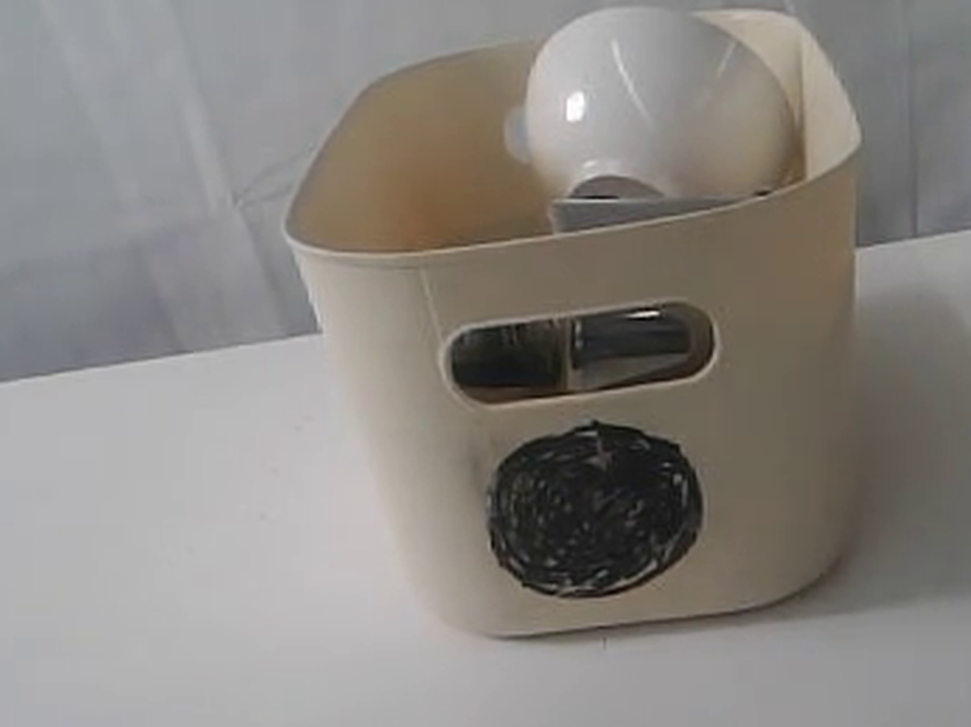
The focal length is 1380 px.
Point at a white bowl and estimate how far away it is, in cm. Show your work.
Location: (649, 99)
Opposite edges: (526, 103), (787, 103)
Size in pixels = 787 - 526 = 261 px
True size ≈ 10.2 cm
Distance = focal length × true size / size in pixels = 1380 × 10.2 / 261 = 53.9 cm
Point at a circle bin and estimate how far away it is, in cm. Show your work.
Location: (680, 492)
Opposite edges: (339, 370), (852, 292)
Size in pixels = √((852 - 339)² + (370 - 292)²) = 519 px
True size ≈ 15.4 cm
Distance = focal length × true size / size in pixels = 1380 × 15.4 / 519 = 40.9 cm
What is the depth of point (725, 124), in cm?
50.7
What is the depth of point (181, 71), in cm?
73.4
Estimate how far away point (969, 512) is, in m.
0.486
